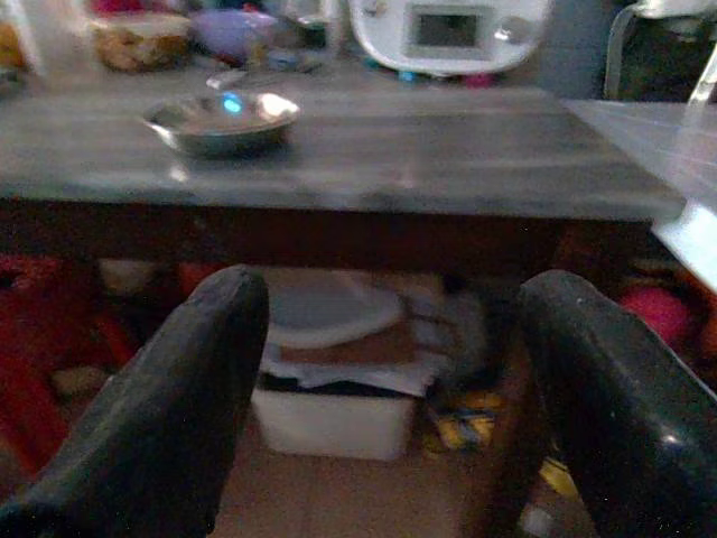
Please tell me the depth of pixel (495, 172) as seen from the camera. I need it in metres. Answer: 0.34 metres
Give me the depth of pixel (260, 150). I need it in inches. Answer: 15 inches
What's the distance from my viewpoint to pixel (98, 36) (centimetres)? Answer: 61 centimetres
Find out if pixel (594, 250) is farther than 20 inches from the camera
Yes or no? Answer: No
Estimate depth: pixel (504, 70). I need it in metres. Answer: 0.59 metres
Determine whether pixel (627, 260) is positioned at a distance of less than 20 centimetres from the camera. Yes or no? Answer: No
